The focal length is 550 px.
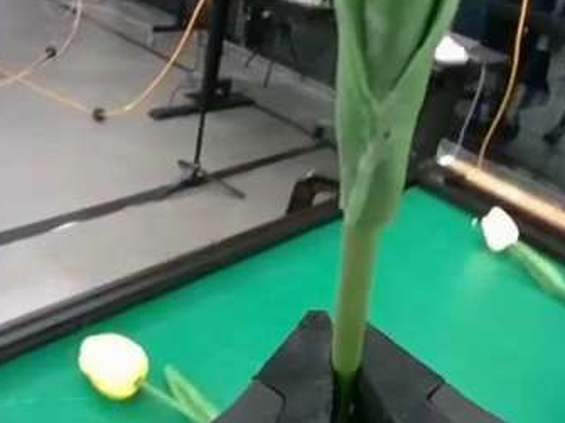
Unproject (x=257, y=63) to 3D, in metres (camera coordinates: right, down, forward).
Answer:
(-0.185, -1.071, 4.051)

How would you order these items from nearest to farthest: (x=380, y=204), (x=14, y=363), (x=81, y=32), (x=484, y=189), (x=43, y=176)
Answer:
1. (x=380, y=204)
2. (x=14, y=363)
3. (x=484, y=189)
4. (x=43, y=176)
5. (x=81, y=32)

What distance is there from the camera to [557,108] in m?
3.308

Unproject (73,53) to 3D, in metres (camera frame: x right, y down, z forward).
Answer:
(-1.321, -0.996, 3.508)

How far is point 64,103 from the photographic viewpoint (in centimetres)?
285.2

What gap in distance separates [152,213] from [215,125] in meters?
1.035

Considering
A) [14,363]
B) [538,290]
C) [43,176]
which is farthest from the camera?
[43,176]

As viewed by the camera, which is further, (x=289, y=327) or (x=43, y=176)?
(x=43, y=176)

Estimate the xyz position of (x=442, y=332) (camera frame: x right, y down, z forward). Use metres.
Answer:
(0.145, 0.110, 0.489)

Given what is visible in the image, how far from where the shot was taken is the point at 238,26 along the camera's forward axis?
164.30 inches

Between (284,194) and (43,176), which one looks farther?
(284,194)

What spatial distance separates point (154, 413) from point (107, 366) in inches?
1.74

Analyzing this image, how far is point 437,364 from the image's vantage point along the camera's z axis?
17.75 inches

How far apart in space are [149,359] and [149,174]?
2.084 meters

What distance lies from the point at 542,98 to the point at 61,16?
3395 mm

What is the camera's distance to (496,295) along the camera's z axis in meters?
0.563

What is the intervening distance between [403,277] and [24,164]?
81.45 inches

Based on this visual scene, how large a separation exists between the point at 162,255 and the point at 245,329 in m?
1.515

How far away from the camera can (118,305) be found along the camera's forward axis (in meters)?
0.418

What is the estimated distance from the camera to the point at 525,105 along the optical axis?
3.390m

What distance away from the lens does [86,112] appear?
281.4cm

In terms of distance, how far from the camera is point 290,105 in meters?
3.526

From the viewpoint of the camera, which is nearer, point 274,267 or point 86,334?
point 86,334
